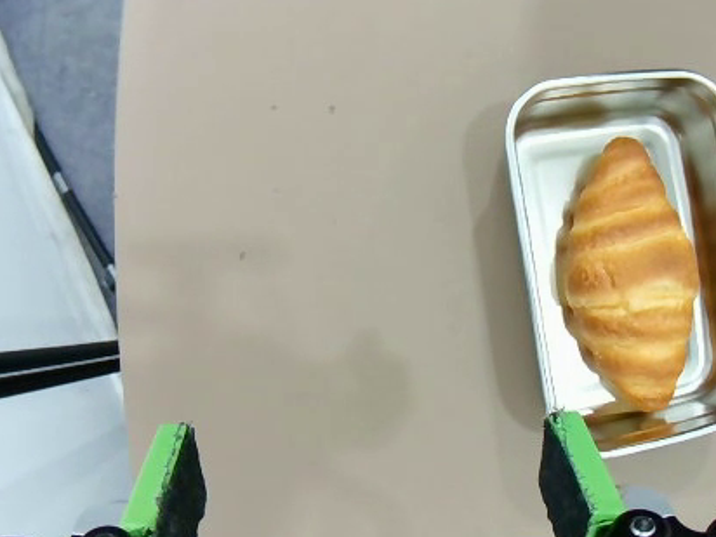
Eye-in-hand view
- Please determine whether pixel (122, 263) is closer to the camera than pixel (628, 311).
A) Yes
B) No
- B) No
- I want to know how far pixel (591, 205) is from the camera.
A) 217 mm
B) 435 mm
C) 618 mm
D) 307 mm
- D) 307 mm
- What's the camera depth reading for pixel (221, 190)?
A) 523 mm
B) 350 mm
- B) 350 mm
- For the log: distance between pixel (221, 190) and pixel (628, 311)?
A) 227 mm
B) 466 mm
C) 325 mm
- A) 227 mm
